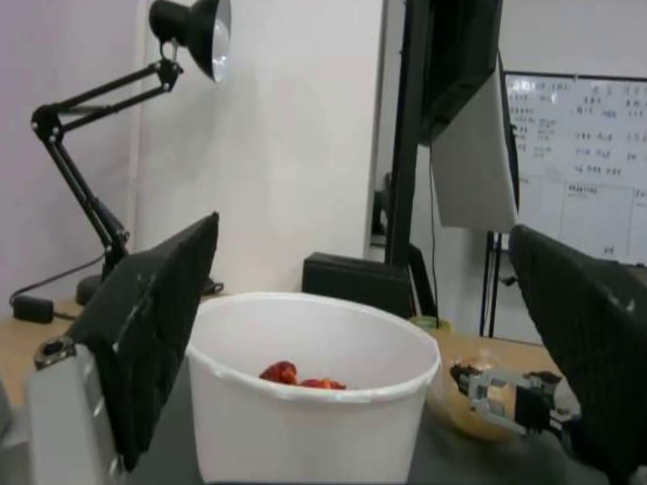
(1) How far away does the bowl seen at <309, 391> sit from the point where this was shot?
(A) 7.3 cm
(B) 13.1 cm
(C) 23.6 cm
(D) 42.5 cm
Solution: C
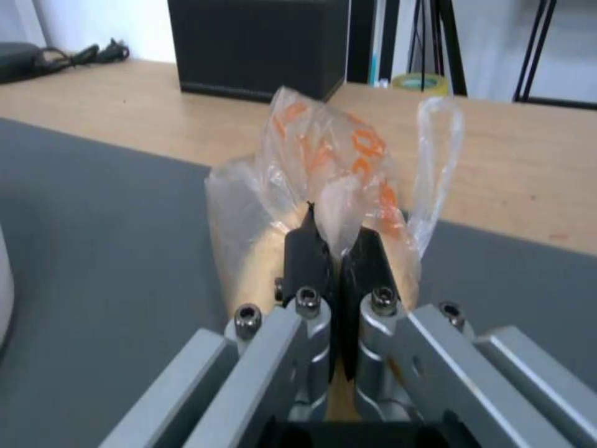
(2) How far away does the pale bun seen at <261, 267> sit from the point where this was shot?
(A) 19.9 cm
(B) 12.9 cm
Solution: B
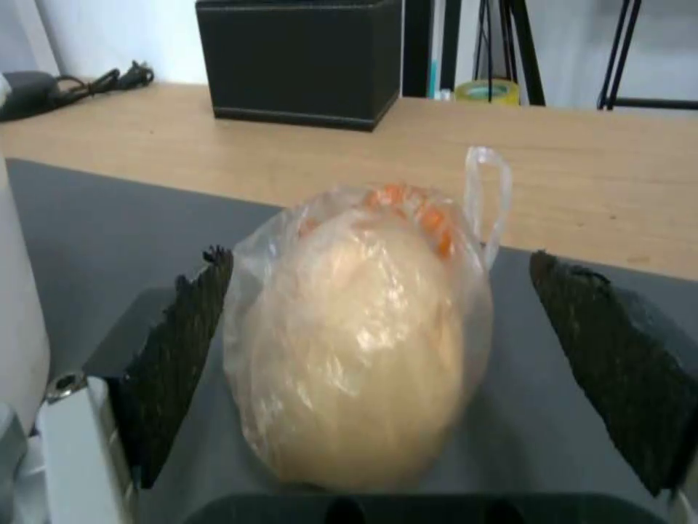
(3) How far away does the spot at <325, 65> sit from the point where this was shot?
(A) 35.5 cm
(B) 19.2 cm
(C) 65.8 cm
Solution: A
